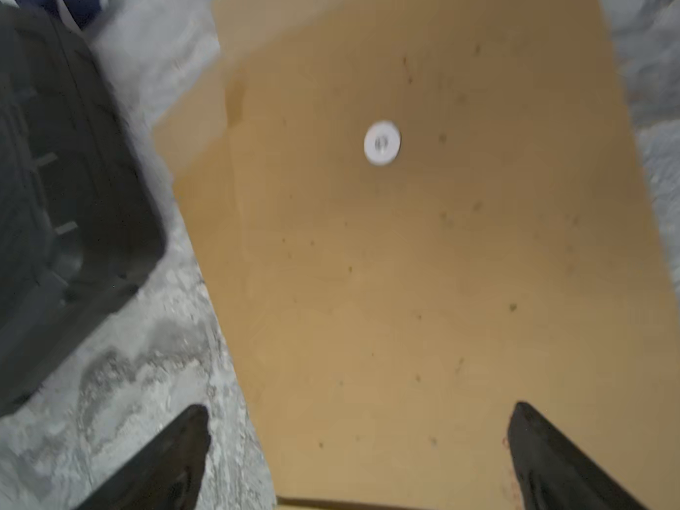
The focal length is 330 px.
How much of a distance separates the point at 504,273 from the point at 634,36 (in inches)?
5.05

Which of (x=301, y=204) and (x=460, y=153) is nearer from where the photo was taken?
(x=460, y=153)

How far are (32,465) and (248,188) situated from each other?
443mm

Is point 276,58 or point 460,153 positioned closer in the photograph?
point 460,153

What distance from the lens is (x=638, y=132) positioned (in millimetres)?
151

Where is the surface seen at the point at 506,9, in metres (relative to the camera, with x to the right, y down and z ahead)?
(0.095, -0.131, 0.175)

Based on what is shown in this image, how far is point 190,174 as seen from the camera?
0.300 m

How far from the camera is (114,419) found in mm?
358

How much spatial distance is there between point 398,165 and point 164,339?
0.260 m

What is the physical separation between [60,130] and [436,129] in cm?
30.6

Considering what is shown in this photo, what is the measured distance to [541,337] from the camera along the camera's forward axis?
0.171 m

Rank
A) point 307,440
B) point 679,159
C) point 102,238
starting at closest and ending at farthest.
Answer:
point 679,159 < point 307,440 < point 102,238

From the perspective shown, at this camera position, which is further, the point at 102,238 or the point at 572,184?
the point at 102,238

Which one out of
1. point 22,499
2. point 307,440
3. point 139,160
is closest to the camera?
point 307,440

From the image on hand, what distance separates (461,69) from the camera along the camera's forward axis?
0.187m

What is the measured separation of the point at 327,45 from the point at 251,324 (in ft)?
0.665

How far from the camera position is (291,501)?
0.819 feet

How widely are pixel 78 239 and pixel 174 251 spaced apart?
2.73 inches

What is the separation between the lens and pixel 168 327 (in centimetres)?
31.9

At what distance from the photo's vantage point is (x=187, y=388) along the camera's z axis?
30.7 centimetres

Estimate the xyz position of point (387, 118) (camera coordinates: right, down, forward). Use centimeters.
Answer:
(3.1, -8.4, 21.0)

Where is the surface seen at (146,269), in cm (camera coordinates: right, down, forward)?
(-17.1, 1.1, 30.8)

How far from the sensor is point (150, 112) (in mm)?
329
